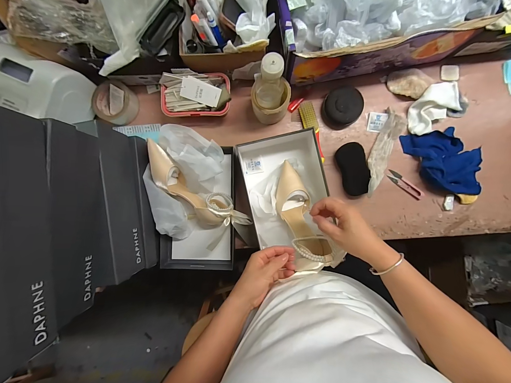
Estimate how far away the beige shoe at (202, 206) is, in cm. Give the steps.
Edges: (147, 139), (223, 234)
Physical size across the view ≈ 29.8 cm
Size in pixels = √((223 - 147)² + (234 - 139)²) = 122 px
Focal length ≈ 220 px
Distance from the camera = focal length · physical size / size in pixels = 220 · 29.8 / 122 = 53.7 cm
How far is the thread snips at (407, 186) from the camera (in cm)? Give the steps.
Edges: (387, 171), (421, 197)
Physical size across the view ≈ 10.7 cm
Size in pixels = √((421 - 387)² + (197 - 171)²) = 43 px
Distance from the camera = focal length · physical size / size in pixels = 220 · 10.7 / 43 = 54.7 cm
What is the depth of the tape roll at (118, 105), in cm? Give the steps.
Edges: (91, 102), (139, 102)
Physical size across the view ≈ 12.3 cm
Size in pixels = 139 - 91 = 48 px
Distance from the camera = focal length · physical size / size in pixels = 220 · 12.3 / 48 = 56.4 cm
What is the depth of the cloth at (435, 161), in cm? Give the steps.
Edges: (402, 149), (481, 150)
Physical size across the view ≈ 18.9 cm
Size in pixels = √((481 - 402)² + (150 - 149)²) = 79 px
Distance from the camera = focal length · physical size / size in pixels = 220 · 18.9 / 79 = 52.6 cm
